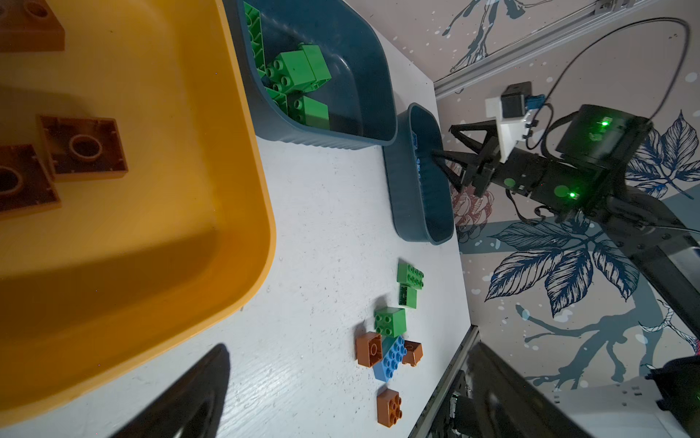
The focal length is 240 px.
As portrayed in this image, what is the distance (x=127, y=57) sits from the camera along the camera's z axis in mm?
181

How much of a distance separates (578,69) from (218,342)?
0.878 m

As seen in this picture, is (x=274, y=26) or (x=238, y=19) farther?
(x=274, y=26)

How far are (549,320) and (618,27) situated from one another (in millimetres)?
668

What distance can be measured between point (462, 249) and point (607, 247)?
327 millimetres

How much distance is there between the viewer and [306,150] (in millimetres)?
312

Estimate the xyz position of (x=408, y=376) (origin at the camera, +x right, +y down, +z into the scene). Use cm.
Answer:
(10.6, 26.8, 43.5)

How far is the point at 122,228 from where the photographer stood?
167 millimetres

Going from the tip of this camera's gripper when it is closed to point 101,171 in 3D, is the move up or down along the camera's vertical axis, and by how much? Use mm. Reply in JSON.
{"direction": "up", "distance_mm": 75}

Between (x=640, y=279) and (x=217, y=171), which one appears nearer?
(x=217, y=171)

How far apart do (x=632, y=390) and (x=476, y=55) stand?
728mm

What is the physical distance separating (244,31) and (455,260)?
0.692 m

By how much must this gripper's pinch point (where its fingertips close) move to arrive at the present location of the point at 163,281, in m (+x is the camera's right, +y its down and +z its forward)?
(-0.135, -0.004, 0.086)

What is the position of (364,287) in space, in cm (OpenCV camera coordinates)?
(2.4, 10.4, 37.0)

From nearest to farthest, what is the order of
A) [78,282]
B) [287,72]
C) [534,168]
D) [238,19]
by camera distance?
[78,282] < [238,19] < [287,72] < [534,168]

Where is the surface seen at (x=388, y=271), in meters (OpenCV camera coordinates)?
(0.068, 0.092, 0.424)

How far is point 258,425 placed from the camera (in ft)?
0.734

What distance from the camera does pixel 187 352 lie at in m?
0.190

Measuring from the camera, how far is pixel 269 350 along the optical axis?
241 mm

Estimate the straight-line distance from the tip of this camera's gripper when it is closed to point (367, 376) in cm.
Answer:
30.4

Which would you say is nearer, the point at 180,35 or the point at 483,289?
the point at 180,35

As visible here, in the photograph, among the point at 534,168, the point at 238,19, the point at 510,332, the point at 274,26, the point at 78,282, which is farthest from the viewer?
the point at 510,332

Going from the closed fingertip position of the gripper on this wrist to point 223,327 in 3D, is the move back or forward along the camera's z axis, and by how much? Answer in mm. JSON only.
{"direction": "forward", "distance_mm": 117}

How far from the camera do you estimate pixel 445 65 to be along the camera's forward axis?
0.709 metres

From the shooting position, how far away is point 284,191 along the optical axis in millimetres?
279

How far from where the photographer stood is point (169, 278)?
0.184 metres

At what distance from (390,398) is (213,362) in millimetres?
356
